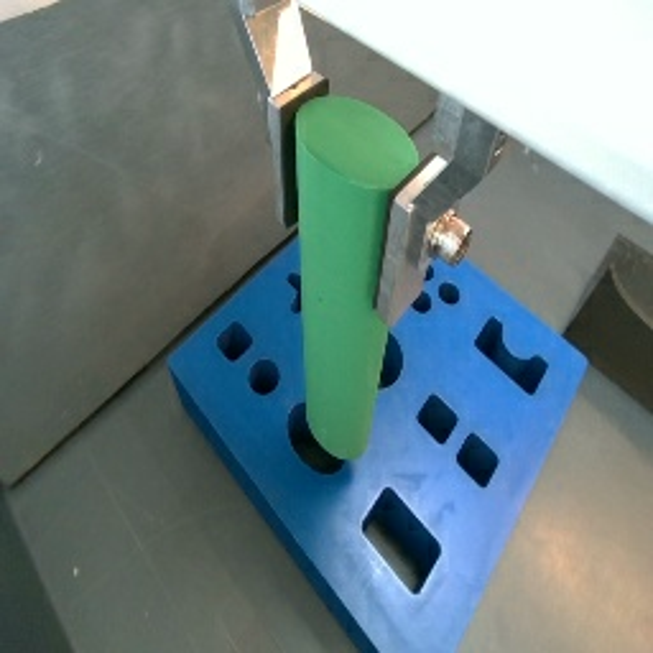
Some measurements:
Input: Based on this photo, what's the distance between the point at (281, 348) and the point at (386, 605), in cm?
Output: Best guess: 14.7 centimetres.
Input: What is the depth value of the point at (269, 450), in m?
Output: 0.264 metres from the camera.
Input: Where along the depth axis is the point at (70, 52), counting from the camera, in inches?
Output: The depth is 11.6 inches.
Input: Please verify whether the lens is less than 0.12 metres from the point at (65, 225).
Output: nope
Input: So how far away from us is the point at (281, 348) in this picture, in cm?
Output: Roughly 30.2 centimetres.
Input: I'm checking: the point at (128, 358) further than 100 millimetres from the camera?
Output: yep
